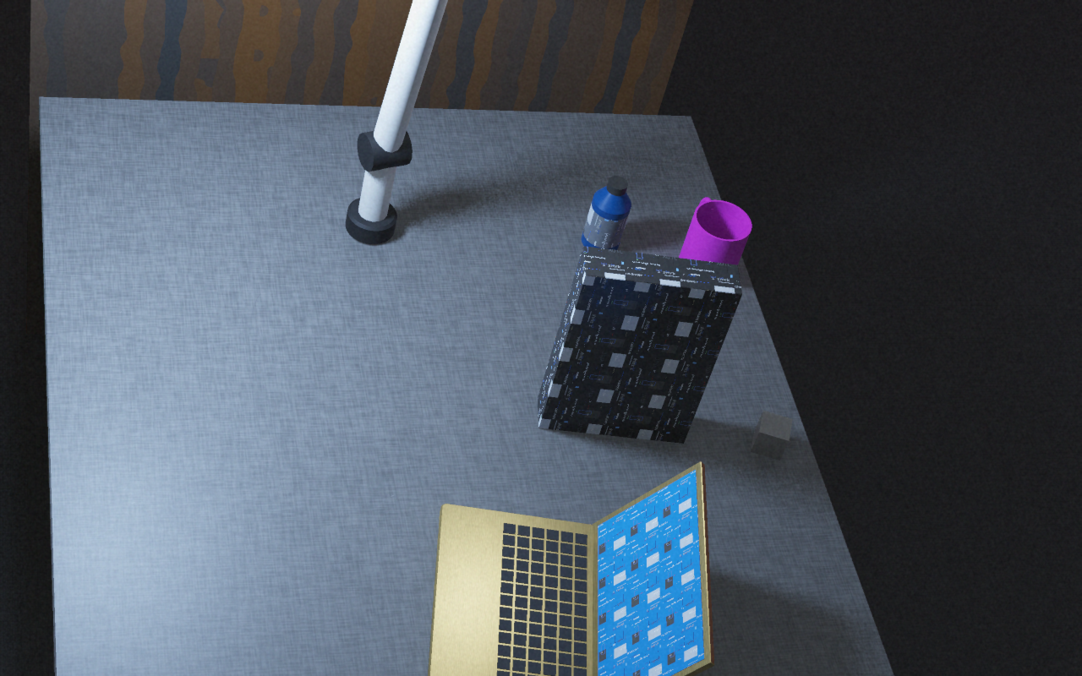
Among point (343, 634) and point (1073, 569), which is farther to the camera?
point (1073, 569)

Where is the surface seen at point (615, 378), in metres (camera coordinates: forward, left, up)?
(2.562, -0.100, -0.054)

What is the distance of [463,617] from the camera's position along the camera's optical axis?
237.6 centimetres

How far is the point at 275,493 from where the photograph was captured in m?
2.465

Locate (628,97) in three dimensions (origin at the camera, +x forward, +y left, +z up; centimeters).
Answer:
(332.4, -15.1, 41.6)

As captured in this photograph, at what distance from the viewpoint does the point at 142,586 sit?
7.635 ft

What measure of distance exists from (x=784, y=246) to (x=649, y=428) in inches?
58.93

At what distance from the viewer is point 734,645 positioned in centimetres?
244.5

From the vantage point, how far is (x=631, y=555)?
2.423m

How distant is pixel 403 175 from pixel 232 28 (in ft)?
1.286

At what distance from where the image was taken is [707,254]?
111.99 inches

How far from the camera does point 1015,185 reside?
4.362 m

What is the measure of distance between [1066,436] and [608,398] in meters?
1.572

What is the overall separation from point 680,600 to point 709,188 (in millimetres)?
933

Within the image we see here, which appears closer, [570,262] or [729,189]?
[570,262]

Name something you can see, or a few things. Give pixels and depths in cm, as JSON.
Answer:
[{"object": "bottle", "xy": [608, 215], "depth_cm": 284.0}, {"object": "box", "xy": [636, 344], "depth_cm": 251.6}]

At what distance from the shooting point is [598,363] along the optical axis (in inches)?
100.02

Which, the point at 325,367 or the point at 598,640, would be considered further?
the point at 325,367
